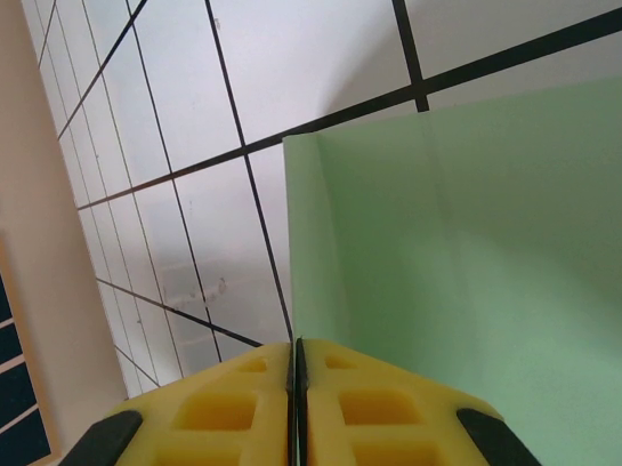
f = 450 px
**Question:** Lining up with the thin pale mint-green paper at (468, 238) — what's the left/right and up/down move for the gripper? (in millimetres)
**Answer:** right: 44, up: 11

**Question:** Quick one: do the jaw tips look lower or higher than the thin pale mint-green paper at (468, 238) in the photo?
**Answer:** lower

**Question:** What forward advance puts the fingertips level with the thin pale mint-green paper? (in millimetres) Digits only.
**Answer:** 31

